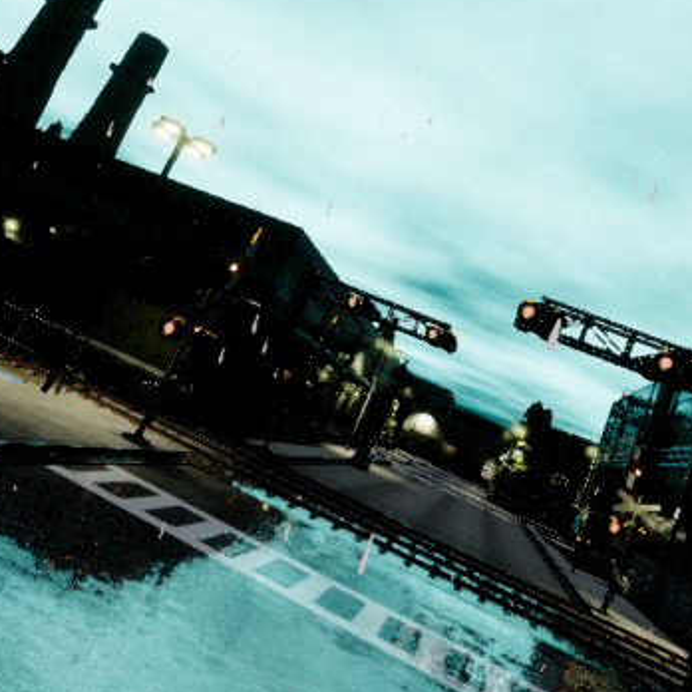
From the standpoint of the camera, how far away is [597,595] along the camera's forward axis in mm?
33876

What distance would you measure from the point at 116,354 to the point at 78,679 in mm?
22542

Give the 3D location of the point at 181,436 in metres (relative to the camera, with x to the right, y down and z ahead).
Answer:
(-6.09, 3.23, 25.29)

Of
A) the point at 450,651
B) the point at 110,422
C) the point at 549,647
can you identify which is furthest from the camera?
the point at 110,422

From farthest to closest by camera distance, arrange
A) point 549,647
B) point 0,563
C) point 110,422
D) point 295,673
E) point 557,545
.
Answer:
point 557,545
point 110,422
point 549,647
point 295,673
point 0,563

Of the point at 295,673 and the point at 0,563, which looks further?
the point at 295,673

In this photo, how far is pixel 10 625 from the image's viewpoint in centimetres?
809

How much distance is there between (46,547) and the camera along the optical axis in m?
10.6

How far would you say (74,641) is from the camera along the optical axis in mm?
8352

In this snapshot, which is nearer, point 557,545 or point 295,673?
point 295,673

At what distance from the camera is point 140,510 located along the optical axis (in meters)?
14.7

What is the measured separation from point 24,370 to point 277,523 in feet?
39.6

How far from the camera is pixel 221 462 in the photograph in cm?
2273

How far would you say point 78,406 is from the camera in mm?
22038

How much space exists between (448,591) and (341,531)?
3.74 meters

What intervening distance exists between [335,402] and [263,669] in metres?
46.1

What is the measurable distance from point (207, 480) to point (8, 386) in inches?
259

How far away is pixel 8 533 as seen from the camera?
10527 mm

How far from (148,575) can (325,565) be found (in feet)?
21.4

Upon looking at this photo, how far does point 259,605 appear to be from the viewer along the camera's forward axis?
12.2 m

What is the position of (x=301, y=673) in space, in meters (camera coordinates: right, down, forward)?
(-0.60, 4.71, 10.22)

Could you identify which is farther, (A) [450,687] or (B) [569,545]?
(B) [569,545]

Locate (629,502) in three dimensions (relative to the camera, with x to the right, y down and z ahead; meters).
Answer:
(12.55, 6.67, 28.44)
